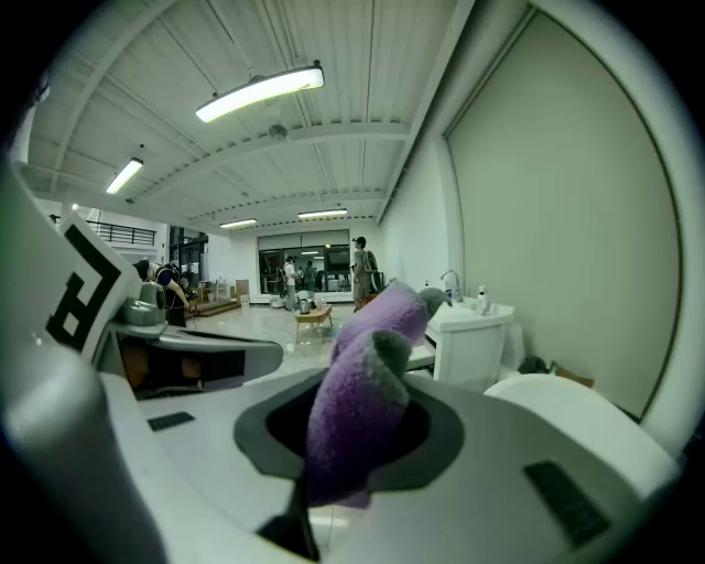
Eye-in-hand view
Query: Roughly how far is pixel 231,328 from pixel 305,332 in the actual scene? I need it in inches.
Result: About 66.3 inches.
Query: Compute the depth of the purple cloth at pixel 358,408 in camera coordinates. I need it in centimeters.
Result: About 5.7 centimeters.
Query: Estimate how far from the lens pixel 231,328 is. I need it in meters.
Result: About 2.967 meters.
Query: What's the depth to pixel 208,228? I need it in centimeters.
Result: About 391.4 centimeters.
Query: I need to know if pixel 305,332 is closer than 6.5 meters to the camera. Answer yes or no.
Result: Yes.
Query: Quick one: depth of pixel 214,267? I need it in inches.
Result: About 189.1 inches.
